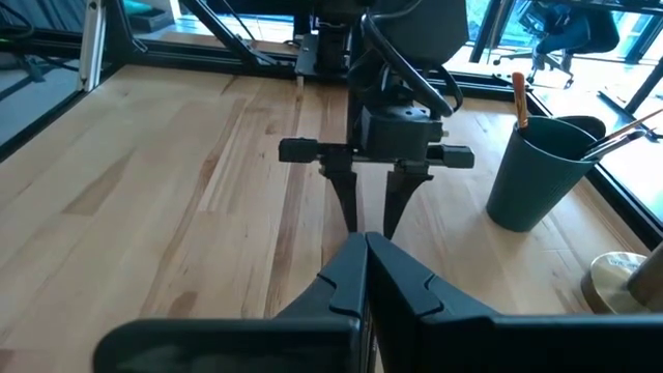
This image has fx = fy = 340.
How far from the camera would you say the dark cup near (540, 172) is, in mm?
Around 310 mm.

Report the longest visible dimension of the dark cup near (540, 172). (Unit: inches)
Roughly 4.8 in at its longest.

